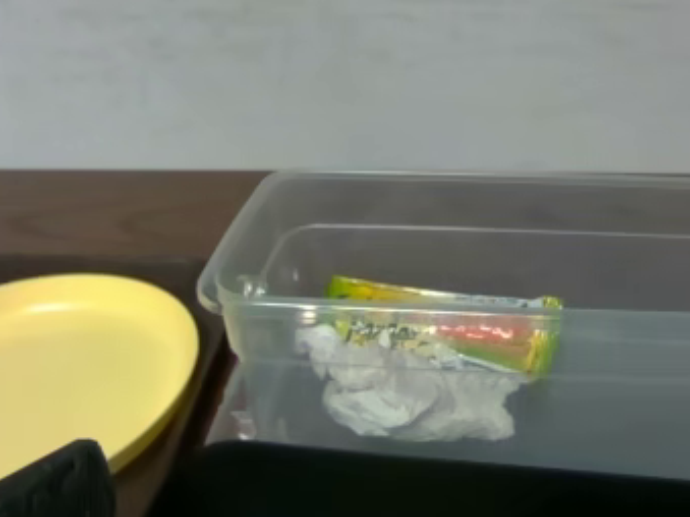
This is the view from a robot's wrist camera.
Can you tell how much farther the camera is from pixel [412, 90] than from pixel [163, 265], in centimetres?
Answer: 10.2
Please report the distance between the lens and pixel [560, 371]. I need it in centimetres.
Answer: 26.4
Is pixel [383, 422] nearer the camera than pixel [257, 133], or is it the reverse?
Answer: pixel [383, 422]
Pixel [37, 80]: less than 90 centimeters from camera?
Answer: yes
